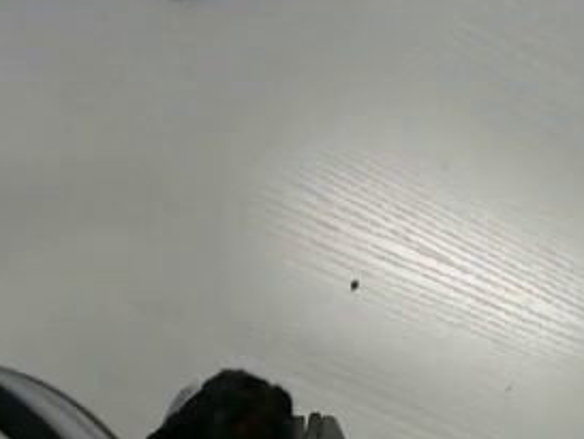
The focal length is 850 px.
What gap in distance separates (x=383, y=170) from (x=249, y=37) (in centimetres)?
7.9

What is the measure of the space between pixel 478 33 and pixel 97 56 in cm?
16.4

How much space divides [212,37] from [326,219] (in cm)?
8.9

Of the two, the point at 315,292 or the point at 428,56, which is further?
the point at 428,56

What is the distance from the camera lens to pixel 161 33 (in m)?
0.365

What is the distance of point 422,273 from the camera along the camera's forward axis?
357mm

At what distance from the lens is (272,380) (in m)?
0.342

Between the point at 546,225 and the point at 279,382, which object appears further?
the point at 546,225

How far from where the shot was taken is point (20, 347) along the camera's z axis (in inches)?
13.11

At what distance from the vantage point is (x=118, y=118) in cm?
35.6

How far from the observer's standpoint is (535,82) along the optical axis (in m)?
0.381

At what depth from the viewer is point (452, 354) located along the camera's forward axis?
0.352 meters

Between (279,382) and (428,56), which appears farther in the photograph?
(428,56)

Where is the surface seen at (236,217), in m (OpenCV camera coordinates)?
(-0.022, 0.000, 0.353)

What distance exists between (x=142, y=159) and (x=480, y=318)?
15.6cm

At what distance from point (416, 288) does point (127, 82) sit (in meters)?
0.146

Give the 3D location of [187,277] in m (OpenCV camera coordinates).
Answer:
(-0.042, 0.024, 0.346)

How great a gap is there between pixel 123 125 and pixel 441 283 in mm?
147

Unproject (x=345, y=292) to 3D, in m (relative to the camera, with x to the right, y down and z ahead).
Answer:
(0.023, 0.031, 0.352)

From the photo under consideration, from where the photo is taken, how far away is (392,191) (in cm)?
36.3

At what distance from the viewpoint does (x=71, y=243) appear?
34.4 cm
